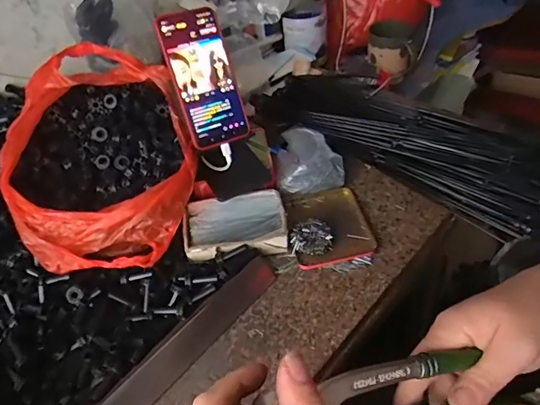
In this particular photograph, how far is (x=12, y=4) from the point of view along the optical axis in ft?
2.30

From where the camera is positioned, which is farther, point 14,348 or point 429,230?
point 429,230

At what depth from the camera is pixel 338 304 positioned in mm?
509

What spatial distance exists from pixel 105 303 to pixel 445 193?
45.0cm

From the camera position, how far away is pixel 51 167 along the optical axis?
572 millimetres

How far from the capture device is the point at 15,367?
45.1 cm

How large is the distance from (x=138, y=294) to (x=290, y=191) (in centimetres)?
23.9

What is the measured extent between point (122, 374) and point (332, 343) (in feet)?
0.72

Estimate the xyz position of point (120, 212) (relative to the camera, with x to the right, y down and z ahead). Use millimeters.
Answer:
(-172, 12, 516)

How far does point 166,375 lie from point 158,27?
392 millimetres

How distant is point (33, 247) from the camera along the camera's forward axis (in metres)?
0.52

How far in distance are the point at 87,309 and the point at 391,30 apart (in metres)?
0.81

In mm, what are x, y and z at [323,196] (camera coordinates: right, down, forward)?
(76, -8, 630)

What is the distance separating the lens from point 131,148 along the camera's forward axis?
0.58m

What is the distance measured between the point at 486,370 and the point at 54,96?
53.7 centimetres

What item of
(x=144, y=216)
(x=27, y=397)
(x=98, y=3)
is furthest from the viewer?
(x=98, y=3)

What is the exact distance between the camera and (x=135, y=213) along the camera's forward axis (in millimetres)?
527

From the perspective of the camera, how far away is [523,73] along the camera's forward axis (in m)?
1.44

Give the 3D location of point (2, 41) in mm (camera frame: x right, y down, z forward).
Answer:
(-419, -253, 709)

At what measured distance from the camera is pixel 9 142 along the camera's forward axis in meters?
0.54

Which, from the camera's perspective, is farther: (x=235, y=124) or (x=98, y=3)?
(x=98, y=3)

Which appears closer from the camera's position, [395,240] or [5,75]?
[395,240]

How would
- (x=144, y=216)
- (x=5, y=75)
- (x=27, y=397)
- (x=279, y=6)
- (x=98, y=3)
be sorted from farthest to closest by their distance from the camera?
1. (x=279, y=6)
2. (x=5, y=75)
3. (x=98, y=3)
4. (x=144, y=216)
5. (x=27, y=397)
